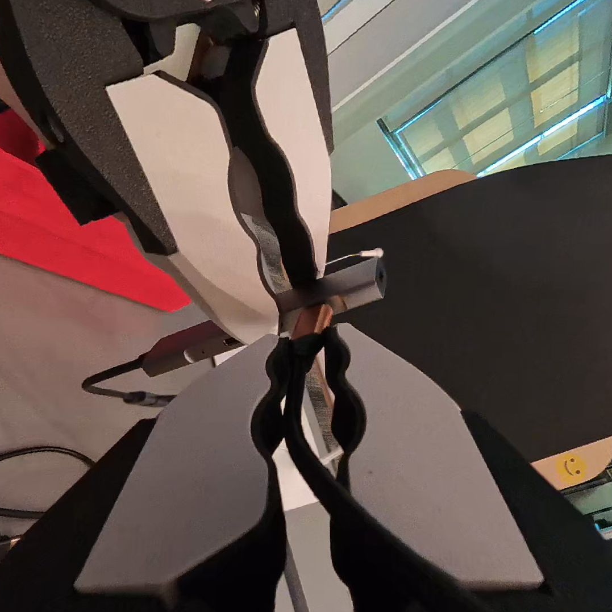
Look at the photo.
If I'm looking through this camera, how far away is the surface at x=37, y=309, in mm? 372 millimetres
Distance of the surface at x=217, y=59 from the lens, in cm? 15.6 centimetres
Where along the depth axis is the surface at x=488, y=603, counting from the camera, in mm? 57 millimetres
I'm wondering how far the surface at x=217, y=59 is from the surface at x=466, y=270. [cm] 36.8 centimetres
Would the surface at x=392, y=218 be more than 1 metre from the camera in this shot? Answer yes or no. No
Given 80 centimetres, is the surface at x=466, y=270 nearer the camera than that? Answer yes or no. Yes
